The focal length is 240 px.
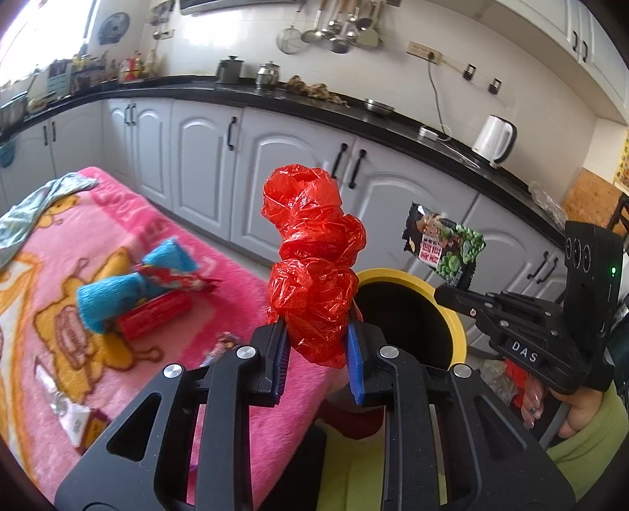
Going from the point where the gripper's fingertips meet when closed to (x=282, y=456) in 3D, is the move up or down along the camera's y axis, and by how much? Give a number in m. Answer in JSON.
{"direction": "down", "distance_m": 0.154}

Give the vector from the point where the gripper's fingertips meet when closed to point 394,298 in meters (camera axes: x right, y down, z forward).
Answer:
(0.175, 0.071, 0.373)

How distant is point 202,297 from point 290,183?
0.216m

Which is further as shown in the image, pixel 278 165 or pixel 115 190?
pixel 278 165

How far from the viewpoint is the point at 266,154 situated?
76.0 centimetres

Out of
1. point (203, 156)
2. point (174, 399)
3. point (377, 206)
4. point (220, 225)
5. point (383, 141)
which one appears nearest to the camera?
point (174, 399)

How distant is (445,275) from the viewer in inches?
7.22

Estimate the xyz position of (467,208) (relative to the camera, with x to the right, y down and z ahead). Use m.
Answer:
(0.454, -0.124, 0.610)

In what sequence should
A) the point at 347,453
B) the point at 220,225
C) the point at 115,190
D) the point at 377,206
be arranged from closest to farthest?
the point at 347,453 < the point at 115,190 < the point at 377,206 < the point at 220,225

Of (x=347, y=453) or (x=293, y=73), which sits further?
(x=293, y=73)

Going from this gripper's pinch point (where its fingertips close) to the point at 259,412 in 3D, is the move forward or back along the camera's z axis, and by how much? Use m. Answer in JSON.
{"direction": "forward", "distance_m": 0.060}

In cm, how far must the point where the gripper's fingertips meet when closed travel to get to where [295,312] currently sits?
3.5

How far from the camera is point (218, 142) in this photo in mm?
795

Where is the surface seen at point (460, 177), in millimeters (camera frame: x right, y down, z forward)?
(403, -200, 561)

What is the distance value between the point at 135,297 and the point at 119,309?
0.025 metres

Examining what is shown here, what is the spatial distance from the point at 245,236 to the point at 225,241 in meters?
0.179

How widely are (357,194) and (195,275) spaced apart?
0.576 meters

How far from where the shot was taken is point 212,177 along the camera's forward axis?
89.2 centimetres

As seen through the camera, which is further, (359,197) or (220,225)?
(220,225)

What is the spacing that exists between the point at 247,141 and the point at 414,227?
73.3 centimetres

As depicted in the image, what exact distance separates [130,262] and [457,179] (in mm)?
761

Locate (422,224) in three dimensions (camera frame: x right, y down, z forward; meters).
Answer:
(0.092, -0.022, 0.191)

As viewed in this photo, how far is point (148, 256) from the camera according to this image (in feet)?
0.769

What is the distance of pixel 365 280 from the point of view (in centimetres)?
45.8

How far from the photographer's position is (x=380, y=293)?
0.496 meters

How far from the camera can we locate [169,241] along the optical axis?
25.4cm

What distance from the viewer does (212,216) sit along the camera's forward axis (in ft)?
3.335
